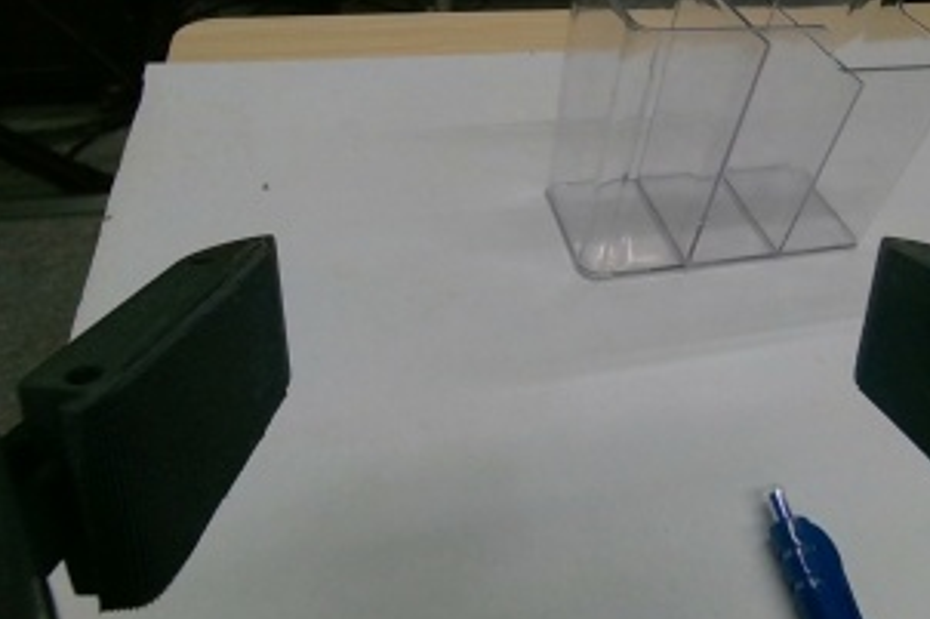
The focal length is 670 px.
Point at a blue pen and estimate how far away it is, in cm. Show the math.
Position in the image: (799, 540)
Edges: (782, 573), (837, 552)
Size in pixels = sqrt((837 - 782)**2 + (573 - 552)**2) = 59 px
Actual size ~ 1.6 cm
Distance from the camera = focal length * actual size / size in pixels = 670 * 1.6 / 59 = 18.2 cm
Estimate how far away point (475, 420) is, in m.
0.206
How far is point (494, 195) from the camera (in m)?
0.286
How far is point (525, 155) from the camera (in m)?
0.308
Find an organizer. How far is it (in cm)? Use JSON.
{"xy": [759, 81], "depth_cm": 21.2}
